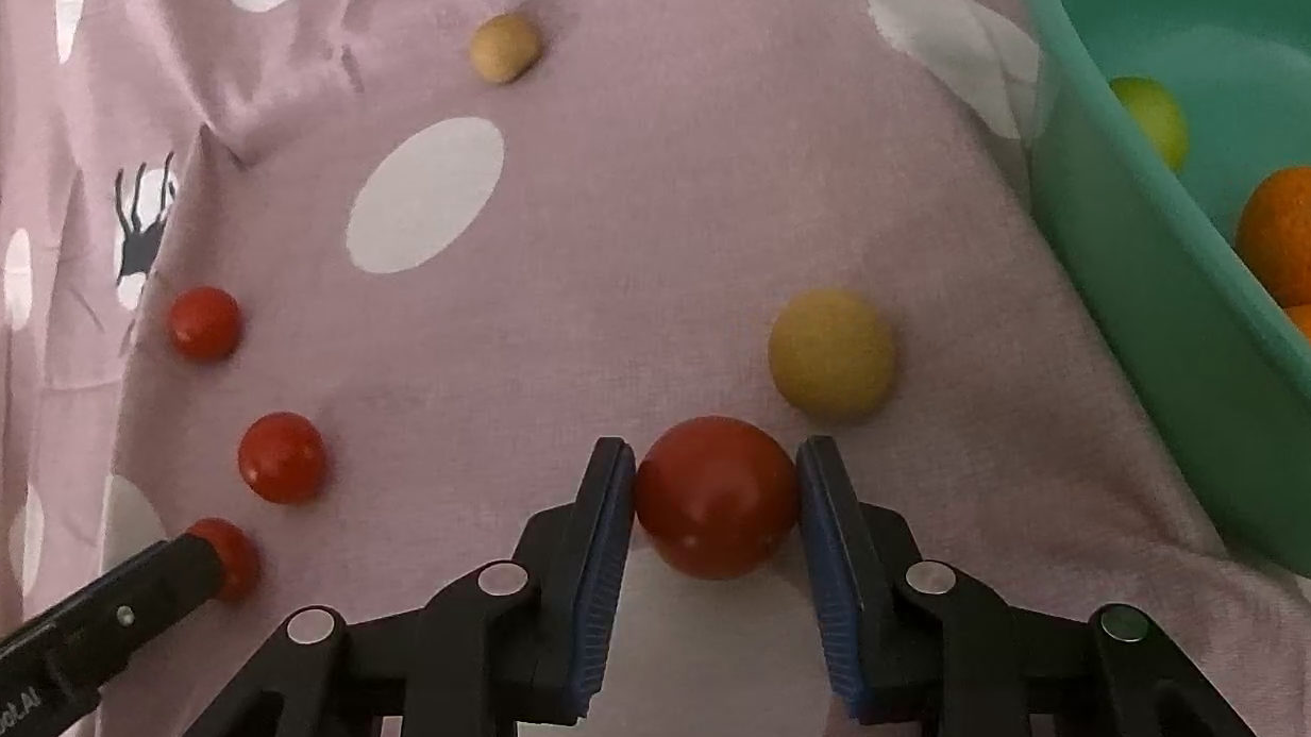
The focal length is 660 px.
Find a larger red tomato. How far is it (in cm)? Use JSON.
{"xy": [718, 495], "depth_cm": 10.6}
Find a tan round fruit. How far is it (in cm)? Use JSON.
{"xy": [832, 353], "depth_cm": 12.9}
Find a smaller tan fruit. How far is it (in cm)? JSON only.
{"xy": [505, 48], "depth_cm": 22.8}
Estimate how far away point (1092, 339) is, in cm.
10.2
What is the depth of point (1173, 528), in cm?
8.2
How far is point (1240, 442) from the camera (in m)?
0.070
